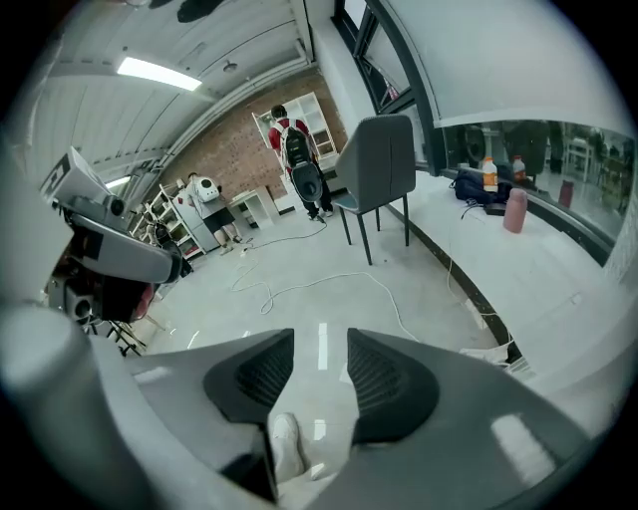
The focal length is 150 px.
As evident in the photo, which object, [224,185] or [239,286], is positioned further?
[224,185]

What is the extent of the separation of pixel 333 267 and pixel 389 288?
469 mm

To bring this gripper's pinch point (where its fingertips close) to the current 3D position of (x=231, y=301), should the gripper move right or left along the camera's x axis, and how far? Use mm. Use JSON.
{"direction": "left", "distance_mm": 798}

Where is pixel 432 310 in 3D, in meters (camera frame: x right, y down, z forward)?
(0.553, 0.272, 0.600)

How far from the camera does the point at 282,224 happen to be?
8.824 feet

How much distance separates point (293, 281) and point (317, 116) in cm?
278.8

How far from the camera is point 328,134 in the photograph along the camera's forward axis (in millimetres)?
2294

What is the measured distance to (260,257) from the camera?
182.7cm

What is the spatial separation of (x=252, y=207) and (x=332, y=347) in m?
2.953

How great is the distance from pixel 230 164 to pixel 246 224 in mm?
1413

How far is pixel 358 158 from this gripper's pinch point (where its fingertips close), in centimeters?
64.9

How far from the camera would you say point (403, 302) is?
70.8 centimetres

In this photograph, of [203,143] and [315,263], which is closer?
[315,263]

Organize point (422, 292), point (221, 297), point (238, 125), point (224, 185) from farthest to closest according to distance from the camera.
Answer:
point (224, 185) > point (238, 125) > point (221, 297) > point (422, 292)

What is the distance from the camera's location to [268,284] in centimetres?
128.0

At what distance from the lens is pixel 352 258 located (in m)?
1.174

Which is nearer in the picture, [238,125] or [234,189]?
[238,125]

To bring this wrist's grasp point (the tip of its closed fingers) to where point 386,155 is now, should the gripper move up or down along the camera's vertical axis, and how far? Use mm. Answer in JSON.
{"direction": "up", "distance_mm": 491}

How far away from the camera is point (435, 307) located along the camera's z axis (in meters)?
0.603

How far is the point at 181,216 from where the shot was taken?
2.744 meters

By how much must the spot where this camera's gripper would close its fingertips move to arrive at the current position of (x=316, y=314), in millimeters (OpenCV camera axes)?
(-2, 303, 747)

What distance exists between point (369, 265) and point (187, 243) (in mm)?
4522

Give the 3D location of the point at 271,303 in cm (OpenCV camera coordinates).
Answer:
(-34.7, 36.8, 106.7)

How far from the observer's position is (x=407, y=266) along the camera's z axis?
89.1cm

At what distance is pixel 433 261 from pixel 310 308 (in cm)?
84.3

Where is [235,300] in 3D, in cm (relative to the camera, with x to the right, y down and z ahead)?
(-75.9, 42.5, 125.2)

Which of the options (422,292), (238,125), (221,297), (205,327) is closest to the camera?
(422,292)
